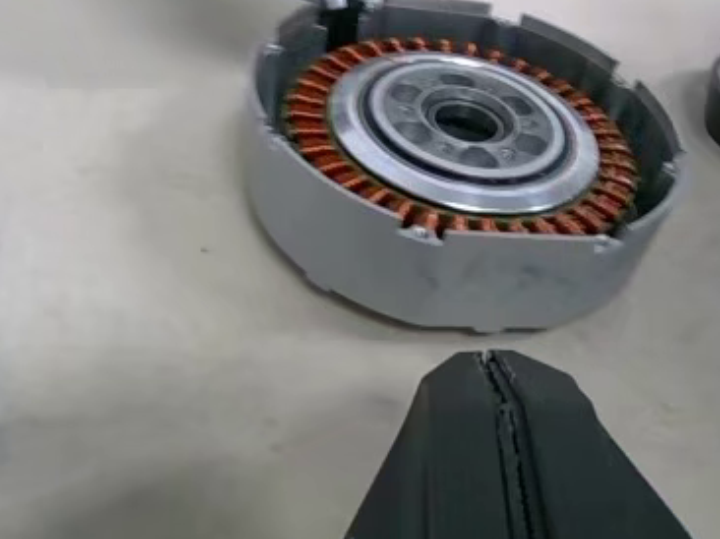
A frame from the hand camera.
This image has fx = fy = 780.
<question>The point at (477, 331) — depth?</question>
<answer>15.2 cm or so.</answer>
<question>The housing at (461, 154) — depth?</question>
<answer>15.9 cm or so.</answer>
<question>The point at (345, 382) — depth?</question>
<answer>14.2 cm or so.</answer>
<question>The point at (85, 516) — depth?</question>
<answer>11.9 cm or so.</answer>
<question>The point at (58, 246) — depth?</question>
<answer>15.9 cm or so.</answer>
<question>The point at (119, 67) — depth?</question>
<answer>20.8 cm or so.</answer>
